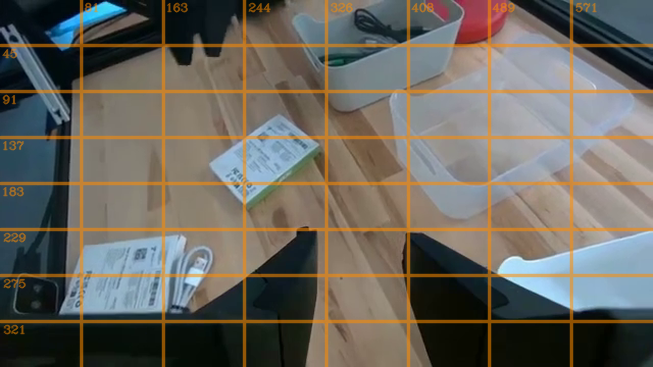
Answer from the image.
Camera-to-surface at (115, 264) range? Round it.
approx. 0.35 meters
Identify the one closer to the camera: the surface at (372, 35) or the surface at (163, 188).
the surface at (163, 188)
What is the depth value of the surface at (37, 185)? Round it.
approx. 0.45 meters
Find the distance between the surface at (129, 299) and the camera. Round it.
approx. 0.33 meters
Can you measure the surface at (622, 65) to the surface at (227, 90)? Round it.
approx. 0.55 meters
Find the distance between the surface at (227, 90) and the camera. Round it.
approx. 0.51 meters
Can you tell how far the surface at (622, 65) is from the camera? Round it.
approx. 0.42 meters
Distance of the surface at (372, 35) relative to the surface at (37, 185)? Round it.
approx. 0.53 meters
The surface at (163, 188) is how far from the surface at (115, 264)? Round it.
approx. 0.11 meters
